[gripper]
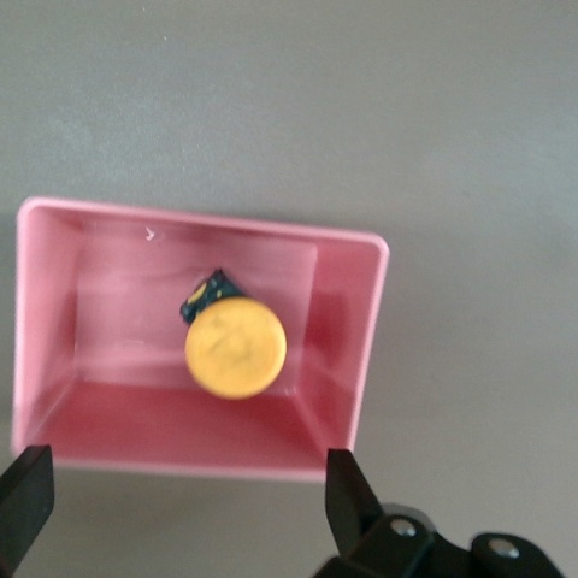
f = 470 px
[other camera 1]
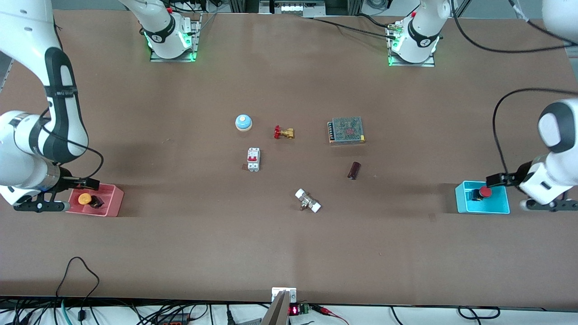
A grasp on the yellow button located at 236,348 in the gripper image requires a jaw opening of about 37mm.
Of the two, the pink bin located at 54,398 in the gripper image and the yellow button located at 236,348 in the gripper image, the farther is the pink bin.
